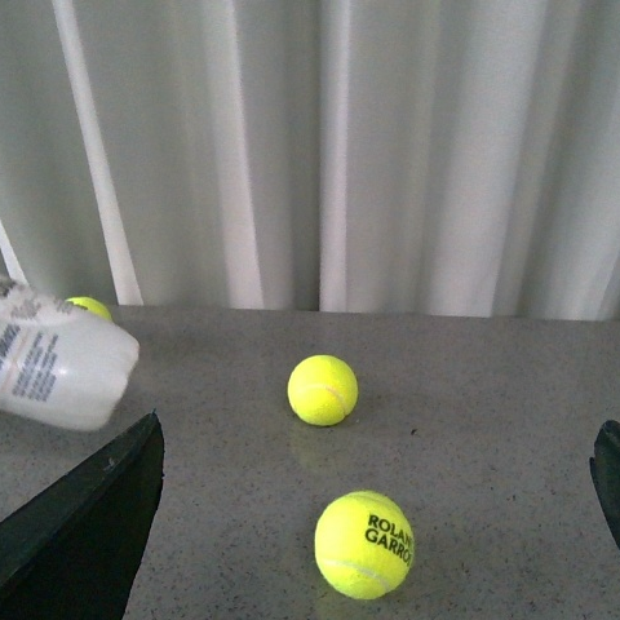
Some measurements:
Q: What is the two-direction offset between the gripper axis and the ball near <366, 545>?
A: Right 1.6 centimetres and down 21.7 centimetres
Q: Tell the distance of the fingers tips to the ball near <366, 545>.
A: Approximately 25.4 centimetres
